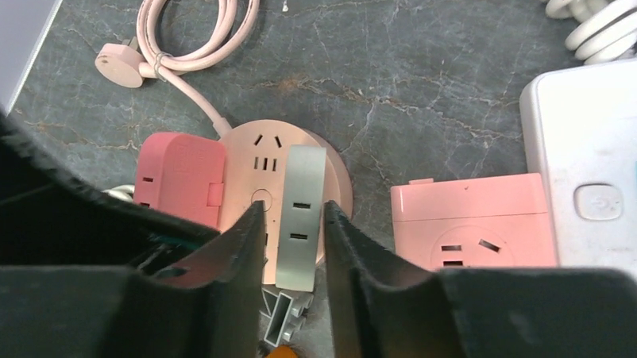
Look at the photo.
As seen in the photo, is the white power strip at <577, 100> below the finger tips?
no
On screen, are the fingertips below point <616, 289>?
no
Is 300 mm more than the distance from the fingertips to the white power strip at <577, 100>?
yes
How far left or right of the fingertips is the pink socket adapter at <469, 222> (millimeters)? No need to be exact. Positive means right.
+71
